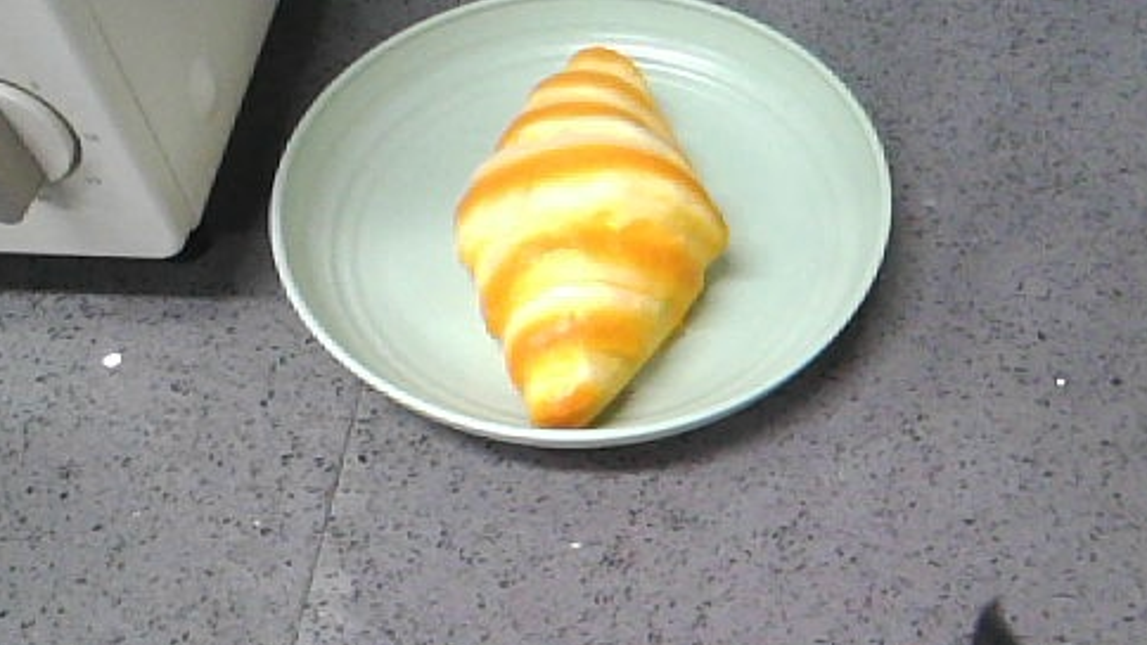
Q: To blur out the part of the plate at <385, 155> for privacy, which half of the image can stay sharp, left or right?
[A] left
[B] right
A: B
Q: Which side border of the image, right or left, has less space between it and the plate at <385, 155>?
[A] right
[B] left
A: B
